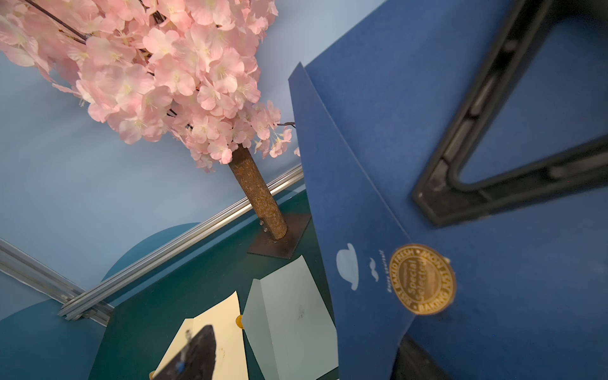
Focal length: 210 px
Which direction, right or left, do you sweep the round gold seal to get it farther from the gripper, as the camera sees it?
right

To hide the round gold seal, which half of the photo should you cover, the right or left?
right

